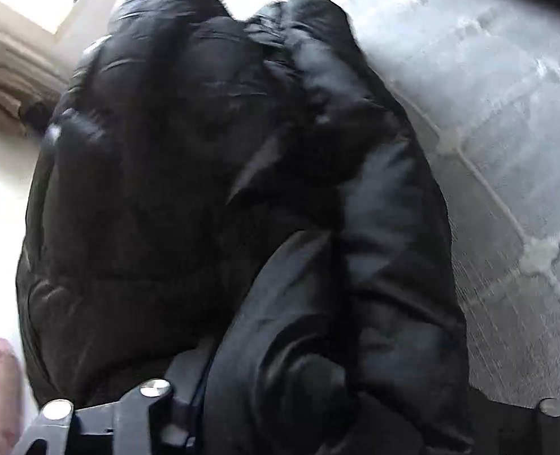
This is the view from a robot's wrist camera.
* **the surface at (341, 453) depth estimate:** 6.7 cm
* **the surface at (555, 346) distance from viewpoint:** 8.7 cm
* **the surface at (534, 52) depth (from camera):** 12.8 cm
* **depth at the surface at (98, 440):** 6.4 cm
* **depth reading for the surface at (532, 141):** 11.8 cm
